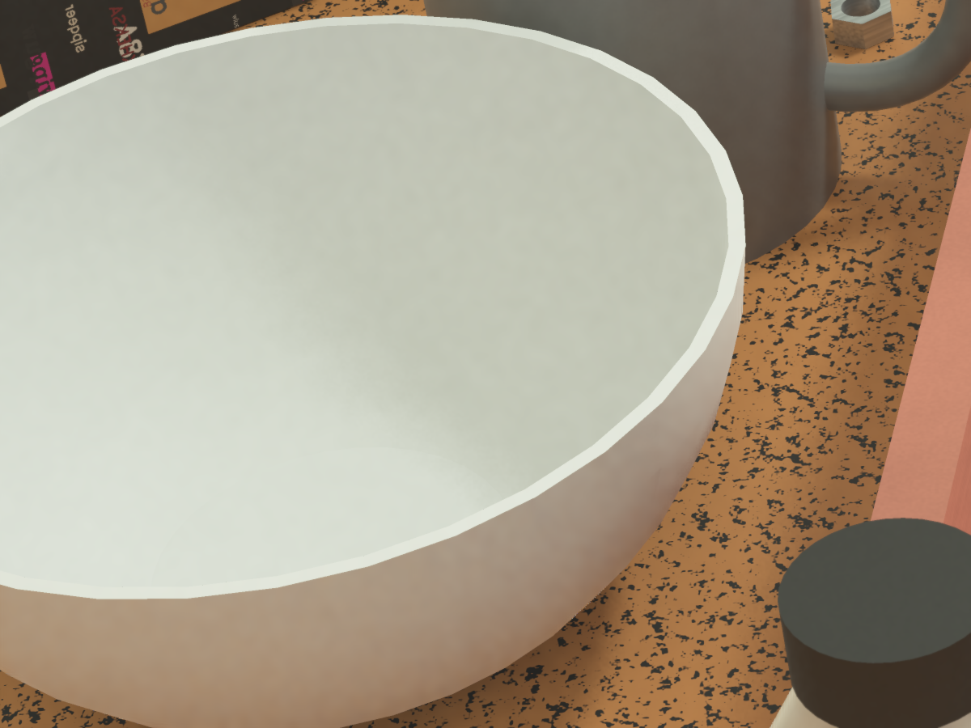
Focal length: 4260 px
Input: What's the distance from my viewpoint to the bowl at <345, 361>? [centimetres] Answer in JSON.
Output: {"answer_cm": 84.1}
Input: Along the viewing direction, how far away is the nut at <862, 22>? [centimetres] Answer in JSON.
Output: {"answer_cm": 91.7}
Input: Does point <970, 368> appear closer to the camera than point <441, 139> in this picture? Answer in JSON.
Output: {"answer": true}
